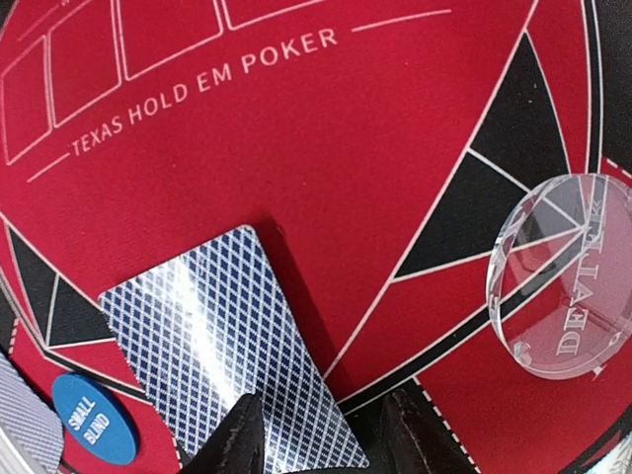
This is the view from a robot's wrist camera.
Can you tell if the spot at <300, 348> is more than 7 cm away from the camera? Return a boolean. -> True
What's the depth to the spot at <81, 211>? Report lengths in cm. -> 9.5 cm
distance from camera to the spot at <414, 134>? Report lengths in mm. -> 80 mm
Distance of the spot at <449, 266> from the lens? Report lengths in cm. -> 8.4 cm
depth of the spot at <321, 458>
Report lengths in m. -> 0.094 m
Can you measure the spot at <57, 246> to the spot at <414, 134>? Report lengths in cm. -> 12.5 cm
